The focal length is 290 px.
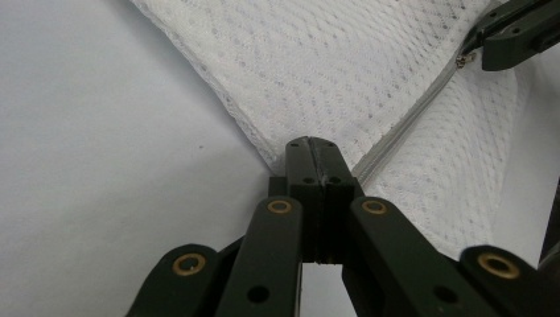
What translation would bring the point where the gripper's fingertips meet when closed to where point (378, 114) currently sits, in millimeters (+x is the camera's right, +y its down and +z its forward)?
(37, -23, 26)

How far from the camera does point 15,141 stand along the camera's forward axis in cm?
7.8

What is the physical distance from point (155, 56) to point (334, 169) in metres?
0.072

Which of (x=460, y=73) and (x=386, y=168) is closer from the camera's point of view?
(x=386, y=168)

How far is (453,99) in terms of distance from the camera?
6.66 inches

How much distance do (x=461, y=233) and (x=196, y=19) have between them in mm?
158

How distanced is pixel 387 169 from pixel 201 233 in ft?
0.279

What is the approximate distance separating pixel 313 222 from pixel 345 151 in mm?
45

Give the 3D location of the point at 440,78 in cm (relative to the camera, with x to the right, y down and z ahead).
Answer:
(9.3, -4.6, 16.4)

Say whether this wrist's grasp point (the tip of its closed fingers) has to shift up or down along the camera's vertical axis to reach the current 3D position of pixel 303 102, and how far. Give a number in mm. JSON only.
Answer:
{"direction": "up", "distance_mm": 25}

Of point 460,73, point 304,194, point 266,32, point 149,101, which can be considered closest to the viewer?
point 304,194

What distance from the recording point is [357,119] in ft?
0.429

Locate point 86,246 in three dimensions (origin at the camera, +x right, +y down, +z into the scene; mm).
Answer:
(-55, 25, 81)

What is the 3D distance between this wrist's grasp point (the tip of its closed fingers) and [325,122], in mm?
22

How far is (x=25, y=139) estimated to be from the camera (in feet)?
0.259

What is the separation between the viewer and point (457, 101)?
0.171 metres

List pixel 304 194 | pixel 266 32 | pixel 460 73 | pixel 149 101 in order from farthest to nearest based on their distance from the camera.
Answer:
pixel 460 73 → pixel 266 32 → pixel 149 101 → pixel 304 194

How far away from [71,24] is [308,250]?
0.099m

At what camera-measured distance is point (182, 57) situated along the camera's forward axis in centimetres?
10.2

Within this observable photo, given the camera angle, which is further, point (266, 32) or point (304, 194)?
point (266, 32)

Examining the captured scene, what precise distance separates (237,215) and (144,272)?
3.3cm

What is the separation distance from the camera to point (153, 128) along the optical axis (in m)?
0.094

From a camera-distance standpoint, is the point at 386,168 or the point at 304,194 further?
the point at 386,168

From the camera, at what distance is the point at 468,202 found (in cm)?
15.6

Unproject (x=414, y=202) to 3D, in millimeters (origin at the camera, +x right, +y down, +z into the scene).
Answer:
(60, 20, 128)

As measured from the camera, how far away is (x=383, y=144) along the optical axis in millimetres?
136

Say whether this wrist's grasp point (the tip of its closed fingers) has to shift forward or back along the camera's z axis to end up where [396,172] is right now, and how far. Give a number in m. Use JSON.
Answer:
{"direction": "forward", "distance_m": 0.022}
